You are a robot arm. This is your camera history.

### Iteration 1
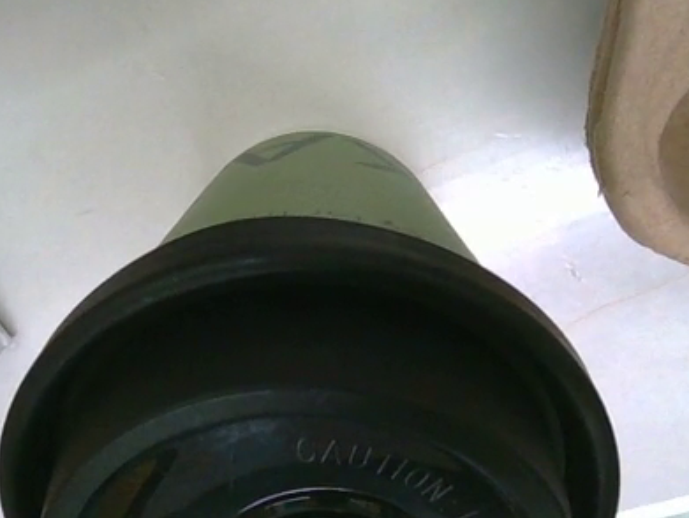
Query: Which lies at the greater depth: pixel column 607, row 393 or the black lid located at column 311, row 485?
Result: Pixel column 607, row 393
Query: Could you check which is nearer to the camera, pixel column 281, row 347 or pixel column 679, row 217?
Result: Pixel column 281, row 347
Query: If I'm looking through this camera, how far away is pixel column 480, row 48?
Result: Approx. 177 mm
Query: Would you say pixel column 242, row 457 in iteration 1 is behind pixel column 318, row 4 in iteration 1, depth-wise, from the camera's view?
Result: Nope
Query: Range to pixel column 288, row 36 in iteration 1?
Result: Approx. 175 mm

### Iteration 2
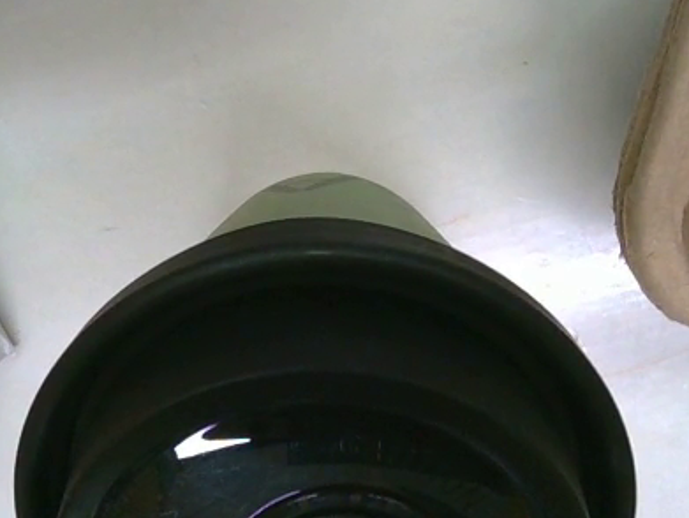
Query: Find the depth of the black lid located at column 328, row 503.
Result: Approx. 75 mm
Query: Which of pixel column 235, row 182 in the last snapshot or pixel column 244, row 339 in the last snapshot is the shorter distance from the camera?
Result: Pixel column 244, row 339 in the last snapshot
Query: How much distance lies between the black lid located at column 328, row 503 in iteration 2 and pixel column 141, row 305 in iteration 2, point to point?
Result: Approx. 31 mm
